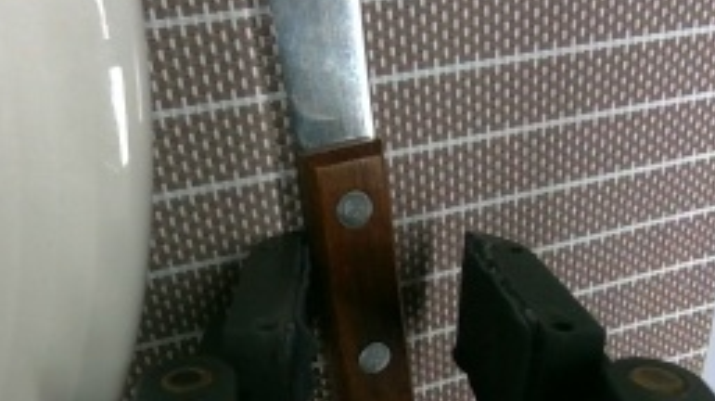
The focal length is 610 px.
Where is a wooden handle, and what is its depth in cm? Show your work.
Location: (351, 249)
Edge pixels: (332, 371), (406, 359)
Span in pixels = √((406 - 332)² + (371 - 359)²) = 75 px
Actual span ≈ 1.1 cm
Distance = focal length × actual span / span in pixels = 610 × 1.1 / 75 = 8.9 cm
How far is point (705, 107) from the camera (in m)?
0.122
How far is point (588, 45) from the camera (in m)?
0.109
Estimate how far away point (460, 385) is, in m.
0.129
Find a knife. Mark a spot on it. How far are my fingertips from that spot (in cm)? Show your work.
Where the fingertips would meet: at (380, 282), depth ≈ 11.2 cm
Knife: at (335, 76), depth ≈ 9.5 cm
Ahead = object depth - fingertip depth = 9.5 - 11.2 = -1.7 cm
Right of the fingertips ≈ -0.8 cm
Down from the fingertips ≈ -3.3 cm
Straight-line distance = √(ahead² + right² + down²) = √((-1.7)² + (-0.8)² + (-3.3)²) = 3.8 cm
